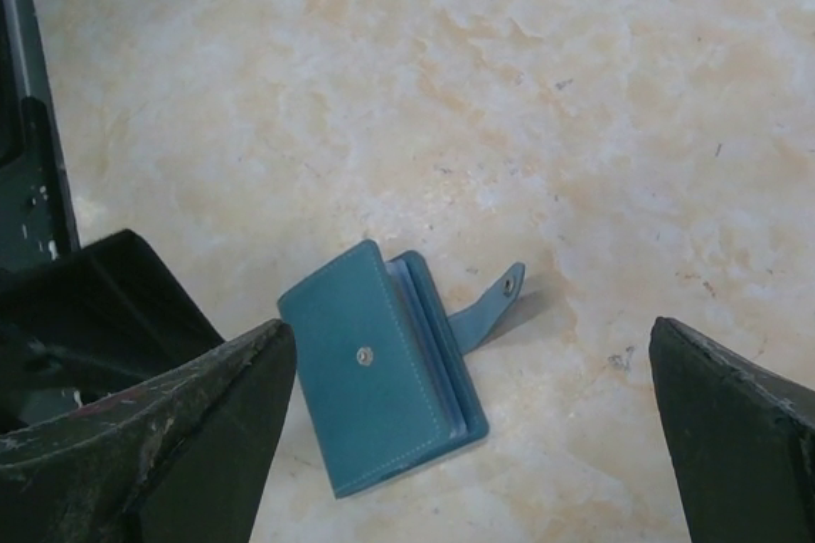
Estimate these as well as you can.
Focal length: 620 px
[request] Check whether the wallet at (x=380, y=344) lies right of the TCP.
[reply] No.
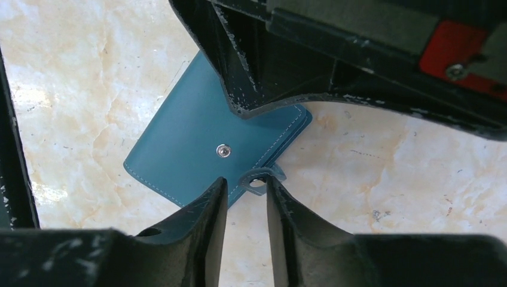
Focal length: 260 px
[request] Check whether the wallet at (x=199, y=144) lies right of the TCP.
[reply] No.
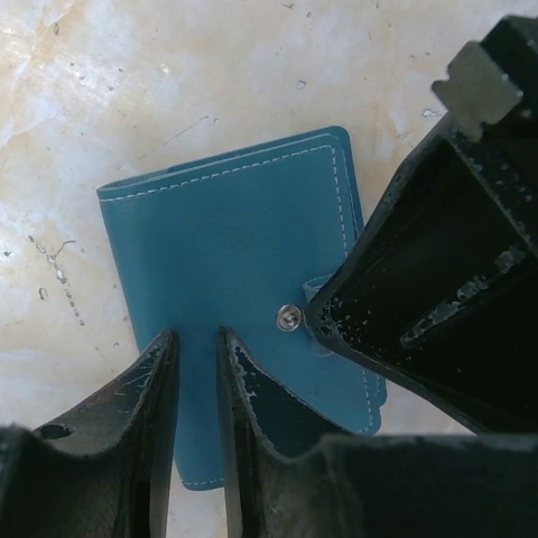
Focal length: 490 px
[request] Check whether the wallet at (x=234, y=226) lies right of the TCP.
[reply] Yes.
